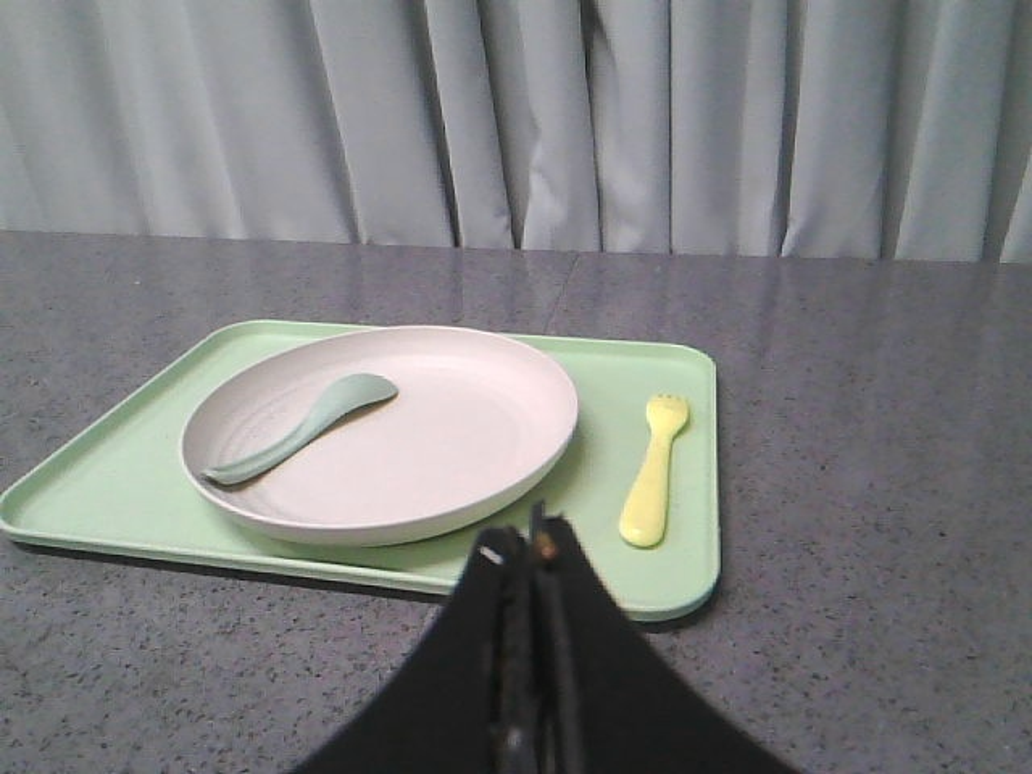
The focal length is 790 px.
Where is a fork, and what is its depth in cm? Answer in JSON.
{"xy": [642, 520], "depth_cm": 39.8}
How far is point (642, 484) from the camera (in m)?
0.43
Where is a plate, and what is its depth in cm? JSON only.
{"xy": [478, 423], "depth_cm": 49.9}
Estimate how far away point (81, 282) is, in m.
0.77
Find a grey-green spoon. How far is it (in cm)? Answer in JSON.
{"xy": [357, 391], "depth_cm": 51.0}
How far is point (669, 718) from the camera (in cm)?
6.8
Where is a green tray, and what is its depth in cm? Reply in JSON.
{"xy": [113, 492], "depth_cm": 45.3}
